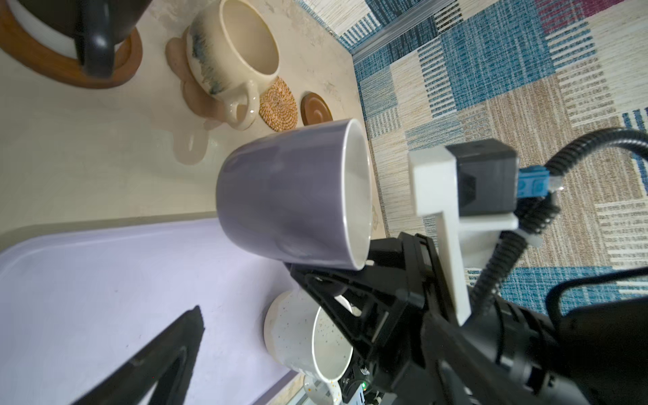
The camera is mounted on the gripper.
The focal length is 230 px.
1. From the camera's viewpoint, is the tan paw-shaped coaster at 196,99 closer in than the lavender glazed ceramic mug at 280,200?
No.
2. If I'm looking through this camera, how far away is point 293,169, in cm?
About 12.3 cm.
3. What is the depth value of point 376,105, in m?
About 0.772 m.
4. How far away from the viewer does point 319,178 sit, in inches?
About 4.5 in.
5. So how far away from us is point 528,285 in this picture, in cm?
About 54.3 cm.
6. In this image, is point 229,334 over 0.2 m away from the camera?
Yes.
